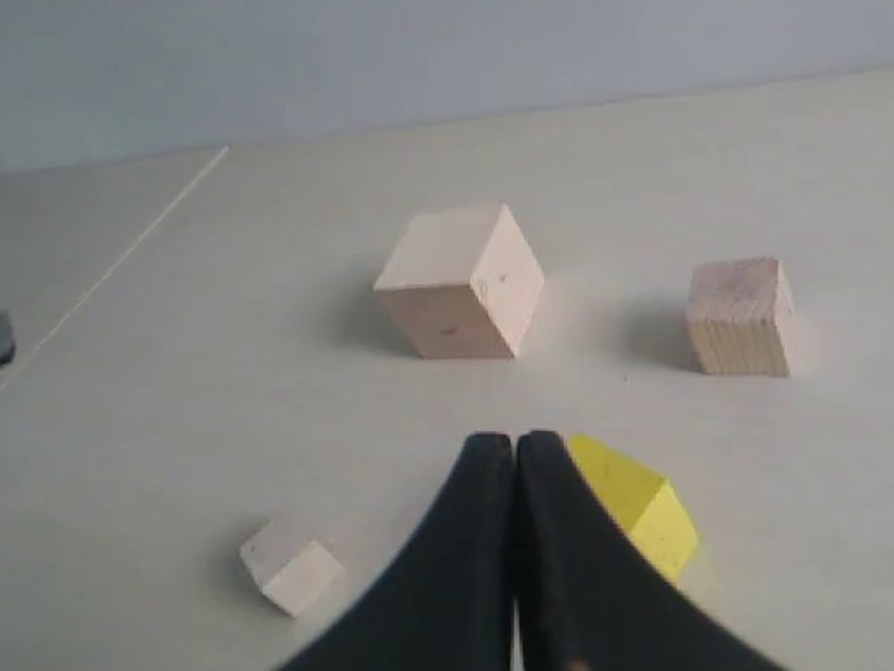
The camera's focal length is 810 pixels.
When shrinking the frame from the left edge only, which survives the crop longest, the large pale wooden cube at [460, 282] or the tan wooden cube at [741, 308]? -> The tan wooden cube
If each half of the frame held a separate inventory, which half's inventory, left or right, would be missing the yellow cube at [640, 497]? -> Left
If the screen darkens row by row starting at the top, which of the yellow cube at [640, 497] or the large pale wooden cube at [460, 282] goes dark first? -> The large pale wooden cube
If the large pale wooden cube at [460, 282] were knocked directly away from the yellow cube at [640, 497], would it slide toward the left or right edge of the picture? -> Left
